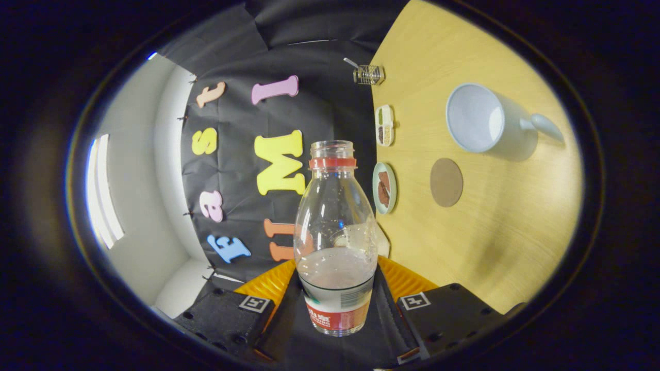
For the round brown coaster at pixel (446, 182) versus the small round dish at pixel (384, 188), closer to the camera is the round brown coaster.
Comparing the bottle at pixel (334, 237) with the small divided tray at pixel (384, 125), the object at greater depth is the small divided tray.
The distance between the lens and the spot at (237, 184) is 82.6 cm.
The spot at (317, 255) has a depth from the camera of 9.5 cm.
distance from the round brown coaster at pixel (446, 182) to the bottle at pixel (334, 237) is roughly 26.6 cm
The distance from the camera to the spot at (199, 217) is 84.5 cm.
